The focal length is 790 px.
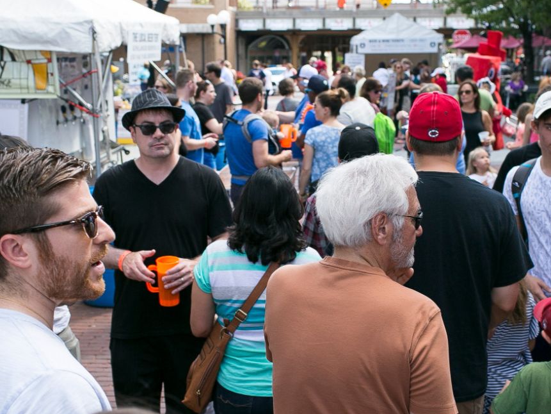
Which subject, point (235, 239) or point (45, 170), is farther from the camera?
point (235, 239)

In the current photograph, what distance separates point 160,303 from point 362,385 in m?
1.68

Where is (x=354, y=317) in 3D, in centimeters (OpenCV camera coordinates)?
(22, 31, 217)

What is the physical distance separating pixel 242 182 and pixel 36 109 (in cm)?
259

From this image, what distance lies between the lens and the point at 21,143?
3297 millimetres

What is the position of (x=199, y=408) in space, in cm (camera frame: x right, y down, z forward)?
(-33, 86, 338)

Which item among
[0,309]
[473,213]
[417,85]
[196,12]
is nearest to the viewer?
[0,309]

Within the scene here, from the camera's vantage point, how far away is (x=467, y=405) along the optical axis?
117 inches

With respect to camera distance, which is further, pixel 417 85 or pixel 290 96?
pixel 417 85

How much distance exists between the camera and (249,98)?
7824mm

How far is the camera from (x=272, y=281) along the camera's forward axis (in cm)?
246

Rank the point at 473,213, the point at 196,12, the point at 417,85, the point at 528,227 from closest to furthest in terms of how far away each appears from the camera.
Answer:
1. the point at 473,213
2. the point at 528,227
3. the point at 417,85
4. the point at 196,12

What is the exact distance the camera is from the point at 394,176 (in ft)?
7.65

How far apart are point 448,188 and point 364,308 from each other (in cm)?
92

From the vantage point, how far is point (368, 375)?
2.14 m

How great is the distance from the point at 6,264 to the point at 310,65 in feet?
75.3

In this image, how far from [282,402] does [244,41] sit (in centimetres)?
5908

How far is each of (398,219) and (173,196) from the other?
173 centimetres

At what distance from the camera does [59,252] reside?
1837 millimetres

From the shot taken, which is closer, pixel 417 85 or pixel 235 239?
pixel 235 239

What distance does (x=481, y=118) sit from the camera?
865 centimetres

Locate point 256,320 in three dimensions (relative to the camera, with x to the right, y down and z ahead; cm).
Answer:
(-8, 46, 321)

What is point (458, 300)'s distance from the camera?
9.49 feet
